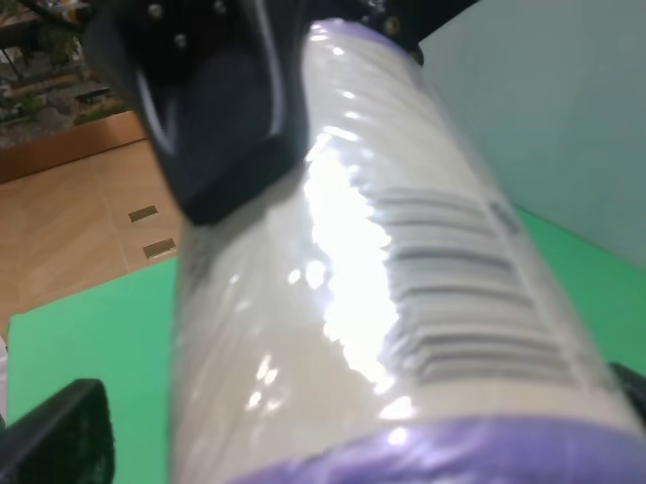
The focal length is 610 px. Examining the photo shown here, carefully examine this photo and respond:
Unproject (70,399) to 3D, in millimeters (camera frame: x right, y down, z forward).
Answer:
(-44, 27, 108)

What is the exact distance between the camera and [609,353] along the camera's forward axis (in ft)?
1.643

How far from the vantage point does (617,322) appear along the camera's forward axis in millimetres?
530

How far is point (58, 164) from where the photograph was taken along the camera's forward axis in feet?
6.891

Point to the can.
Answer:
(383,273)

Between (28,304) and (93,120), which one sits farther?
(93,120)

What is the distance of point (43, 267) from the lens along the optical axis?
1.536 m

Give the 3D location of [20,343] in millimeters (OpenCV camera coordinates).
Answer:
(-313, 103, 638)

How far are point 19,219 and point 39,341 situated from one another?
1.333 m

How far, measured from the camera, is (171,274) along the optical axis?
0.702 meters

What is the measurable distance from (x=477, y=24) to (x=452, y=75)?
0.081 meters

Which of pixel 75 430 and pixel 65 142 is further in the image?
pixel 65 142

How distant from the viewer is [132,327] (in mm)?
629

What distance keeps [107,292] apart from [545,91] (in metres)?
0.505

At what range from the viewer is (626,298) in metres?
0.553

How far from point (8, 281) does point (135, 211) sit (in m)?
0.373

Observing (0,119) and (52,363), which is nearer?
(52,363)

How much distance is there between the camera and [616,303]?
551 mm
